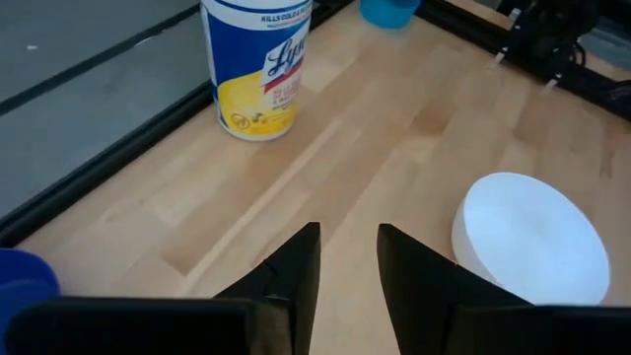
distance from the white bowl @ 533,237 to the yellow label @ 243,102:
0.381 m
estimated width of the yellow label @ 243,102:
0.091 m
